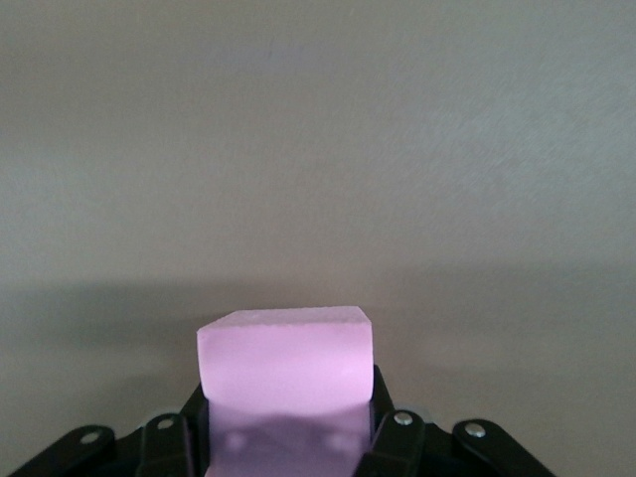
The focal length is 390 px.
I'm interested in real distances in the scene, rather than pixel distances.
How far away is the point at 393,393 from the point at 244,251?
0.100 metres

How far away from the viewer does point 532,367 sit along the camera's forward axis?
0.183 metres

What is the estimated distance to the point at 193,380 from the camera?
0.192m

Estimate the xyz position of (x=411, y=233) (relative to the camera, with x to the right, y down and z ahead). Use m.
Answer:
(0.044, -0.003, 0.184)

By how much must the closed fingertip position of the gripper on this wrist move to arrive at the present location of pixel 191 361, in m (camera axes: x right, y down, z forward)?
(-0.054, 0.001, 0.028)

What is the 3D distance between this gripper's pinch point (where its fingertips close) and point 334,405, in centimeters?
4.3

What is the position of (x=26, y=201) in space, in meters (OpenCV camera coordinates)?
(-0.149, -0.020, 0.193)

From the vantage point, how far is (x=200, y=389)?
0.133 m

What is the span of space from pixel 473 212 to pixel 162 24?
0.176 metres

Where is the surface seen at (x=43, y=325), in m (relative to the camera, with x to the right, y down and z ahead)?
(-0.142, 0.044, 0.195)

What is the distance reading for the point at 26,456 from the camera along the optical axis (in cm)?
19.8

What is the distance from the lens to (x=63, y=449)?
9.9 centimetres

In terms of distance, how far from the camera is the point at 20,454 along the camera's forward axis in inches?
7.80

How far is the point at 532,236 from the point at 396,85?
9.6cm

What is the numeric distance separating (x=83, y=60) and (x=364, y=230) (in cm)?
16.2

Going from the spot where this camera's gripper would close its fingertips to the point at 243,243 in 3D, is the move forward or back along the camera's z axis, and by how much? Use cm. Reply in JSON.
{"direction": "forward", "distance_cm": 2.4}

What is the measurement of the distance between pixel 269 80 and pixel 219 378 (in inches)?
5.34

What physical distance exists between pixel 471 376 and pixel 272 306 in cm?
10.2

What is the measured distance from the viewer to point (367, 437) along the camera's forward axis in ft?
0.403

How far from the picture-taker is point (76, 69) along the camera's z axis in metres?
0.189

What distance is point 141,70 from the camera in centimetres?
18.7

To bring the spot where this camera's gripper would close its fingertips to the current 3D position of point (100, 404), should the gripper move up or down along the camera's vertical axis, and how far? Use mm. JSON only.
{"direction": "down", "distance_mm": 25}
